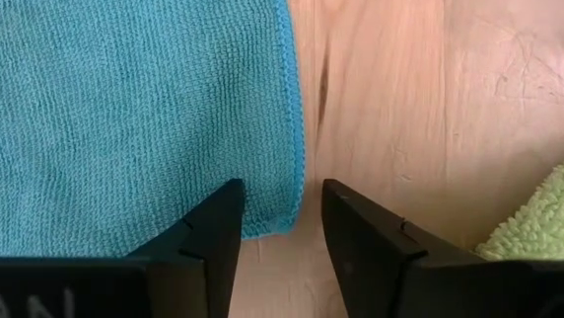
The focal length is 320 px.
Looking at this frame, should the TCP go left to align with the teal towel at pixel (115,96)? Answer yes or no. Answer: Yes.
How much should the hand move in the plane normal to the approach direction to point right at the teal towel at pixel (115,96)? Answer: 5.4 cm to the left and 3.4 cm up.
